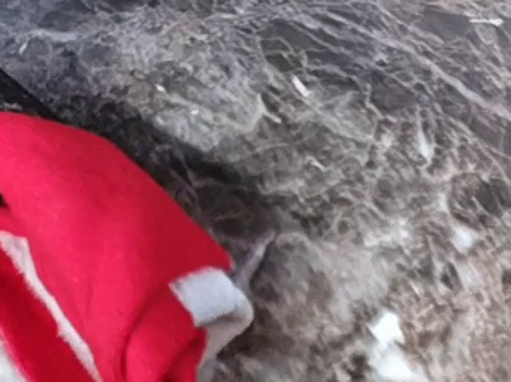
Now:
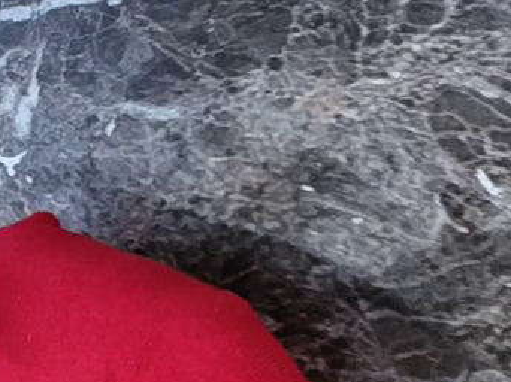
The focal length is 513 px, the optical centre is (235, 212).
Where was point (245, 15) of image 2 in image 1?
out of view
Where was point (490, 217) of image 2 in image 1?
[301, 111]
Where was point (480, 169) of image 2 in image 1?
[296, 77]
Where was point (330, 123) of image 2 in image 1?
[186, 43]
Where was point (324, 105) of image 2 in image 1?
[184, 31]
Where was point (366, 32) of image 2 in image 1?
out of view
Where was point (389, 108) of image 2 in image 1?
[231, 34]
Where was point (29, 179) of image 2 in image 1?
out of view
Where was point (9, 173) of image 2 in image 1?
out of view
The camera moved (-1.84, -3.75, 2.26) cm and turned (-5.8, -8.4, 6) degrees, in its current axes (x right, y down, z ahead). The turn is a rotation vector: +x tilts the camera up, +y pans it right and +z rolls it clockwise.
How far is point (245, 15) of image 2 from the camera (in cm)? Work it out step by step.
In image 1: out of view, so can't triangulate
Depth by eye ≈ 10.9 cm
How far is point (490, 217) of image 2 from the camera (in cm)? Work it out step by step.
In image 1: (301, 111)
Lens distortion: too large to triangulate
Depth by eye ≈ 8.6 cm
